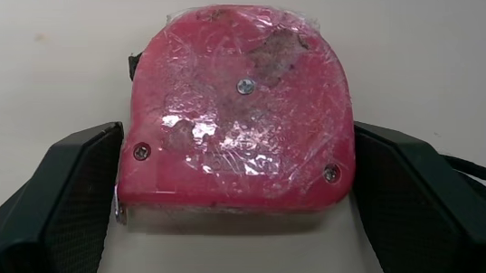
Would a 2 centimetres slot accommodate the red tape measure at pixel x=239, y=122 widthwise?
Answer:
Nope.
